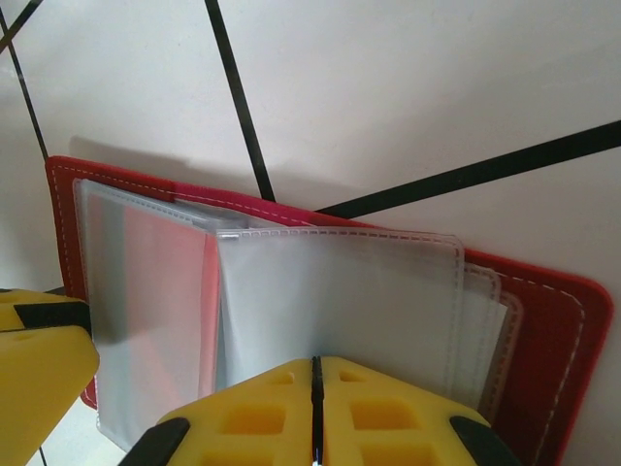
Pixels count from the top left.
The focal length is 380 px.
### Judge whether the spot at pixel column 67, row 369 lies more than 81 mm away from the camera.
Options: Yes | No
Yes

### is the camera less than 200 mm away from the spot at pixel column 413, row 112
Options: Yes | No
Yes

### Between the spot at pixel column 475, row 286 and the spot at pixel column 245, row 83, how far is it?
Options: 48 mm | 150 mm | 70 mm | 103 mm
70 mm

### How far is the spot at pixel column 90, row 282 located from the spot at pixel column 413, row 112?
Options: 54 mm | 114 mm | 25 mm
114 mm

### Looking at this photo, is the spot at pixel column 90, row 282 or the spot at pixel column 475, row 286 farther from where the picture was taken?
Options: the spot at pixel column 475, row 286 | the spot at pixel column 90, row 282
the spot at pixel column 90, row 282

### Give me the range from the camera to the spot at pixel column 99, row 121.
Options: 86 mm | 127 mm | 186 mm
127 mm

